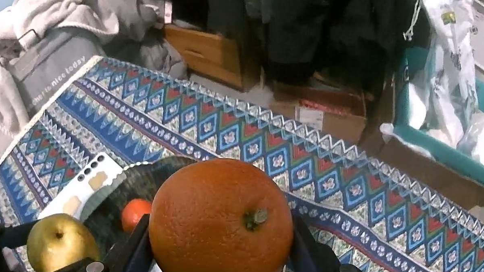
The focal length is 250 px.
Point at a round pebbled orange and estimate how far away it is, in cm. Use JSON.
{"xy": [221, 233], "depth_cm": 8.1}
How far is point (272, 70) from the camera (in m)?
0.74
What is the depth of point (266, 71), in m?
0.81
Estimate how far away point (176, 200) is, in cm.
9.1
